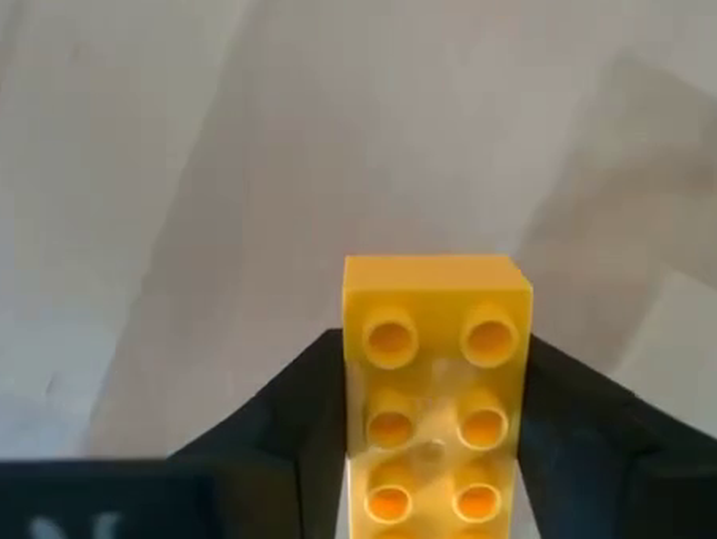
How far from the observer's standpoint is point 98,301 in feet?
0.461

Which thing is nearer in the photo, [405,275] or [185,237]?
[405,275]

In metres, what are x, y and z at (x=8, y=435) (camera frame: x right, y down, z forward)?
(-0.099, 0.047, 0.145)

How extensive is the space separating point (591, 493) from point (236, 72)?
0.122 metres

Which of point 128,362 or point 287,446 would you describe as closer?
point 287,446

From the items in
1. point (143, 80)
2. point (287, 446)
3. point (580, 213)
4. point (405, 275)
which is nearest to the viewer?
point (287, 446)

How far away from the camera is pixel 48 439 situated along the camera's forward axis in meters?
0.146

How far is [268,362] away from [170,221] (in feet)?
0.158

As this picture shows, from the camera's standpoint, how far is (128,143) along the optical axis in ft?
0.438

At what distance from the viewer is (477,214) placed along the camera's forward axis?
0.491 feet

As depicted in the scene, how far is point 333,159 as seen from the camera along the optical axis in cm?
14.1

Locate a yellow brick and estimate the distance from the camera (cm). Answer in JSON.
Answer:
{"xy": [434, 386], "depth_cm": 8.7}

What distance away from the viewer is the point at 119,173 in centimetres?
13.5

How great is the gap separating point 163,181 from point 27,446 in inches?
3.37

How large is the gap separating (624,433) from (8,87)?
15.1cm

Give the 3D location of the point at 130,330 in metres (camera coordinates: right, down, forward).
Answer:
(-0.063, 0.017, 0.143)

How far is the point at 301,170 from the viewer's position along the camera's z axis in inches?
5.54

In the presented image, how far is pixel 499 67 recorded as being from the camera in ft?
0.467
